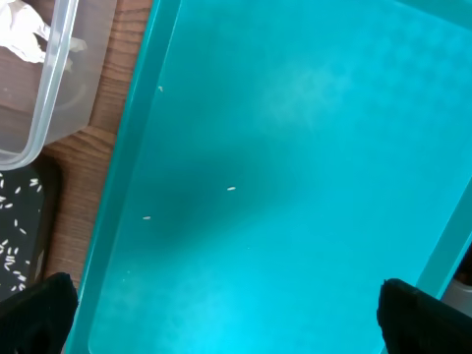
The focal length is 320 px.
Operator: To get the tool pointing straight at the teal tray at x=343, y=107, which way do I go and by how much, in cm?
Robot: right: 9.2 centimetres, up: 1.1 centimetres
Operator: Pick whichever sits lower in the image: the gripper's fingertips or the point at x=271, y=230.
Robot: the gripper's fingertips
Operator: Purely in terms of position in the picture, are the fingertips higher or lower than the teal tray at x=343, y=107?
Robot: lower
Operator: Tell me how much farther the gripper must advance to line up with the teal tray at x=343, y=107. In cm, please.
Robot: 18.1 centimetres
